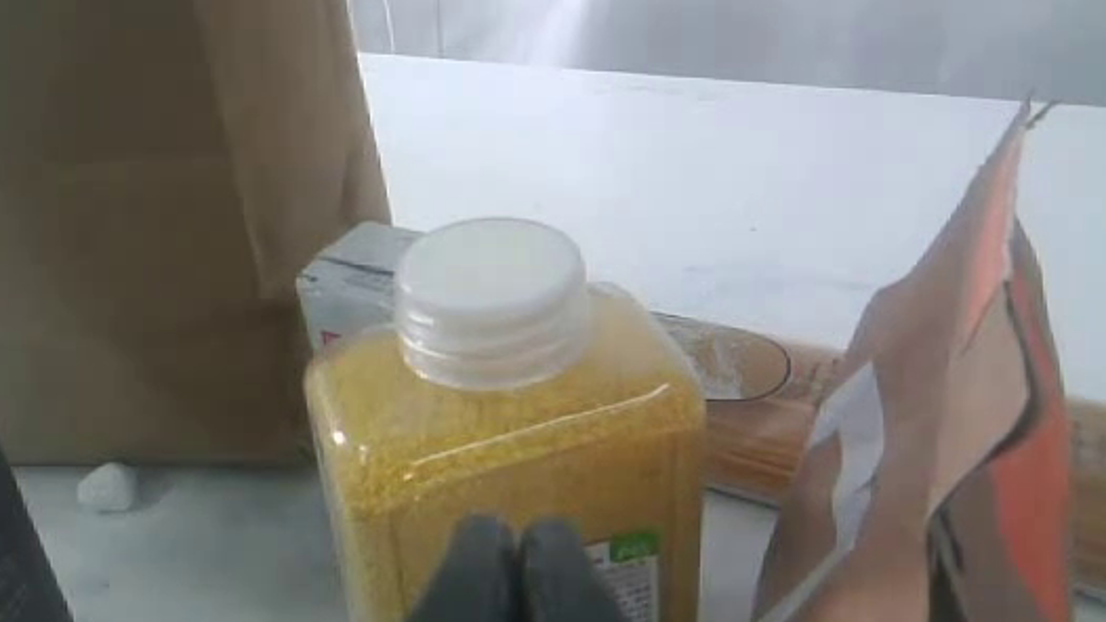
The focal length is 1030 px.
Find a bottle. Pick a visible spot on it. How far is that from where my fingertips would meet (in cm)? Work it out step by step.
Where the fingertips would meet: pixel (506, 594), depth ~ 12.0 cm
Bottle: pixel (503, 406), depth ~ 21.1 cm
Ahead = object depth - fingertip depth = 21.1 - 12.0 = 9.1 cm
Right of the fingertips ~ -0.1 cm
Down from the fingertips ~ -1.4 cm
Straight-line distance = sqrt(ahead**2 + right**2 + down**2) = sqrt(9.1**2 + (-0.1)**2 + (-1.4)**2) = 9.2 cm
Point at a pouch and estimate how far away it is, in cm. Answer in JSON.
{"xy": [934, 555], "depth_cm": 17.9}
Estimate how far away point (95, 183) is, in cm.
33.7
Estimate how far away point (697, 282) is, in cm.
50.3
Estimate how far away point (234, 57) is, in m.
0.315
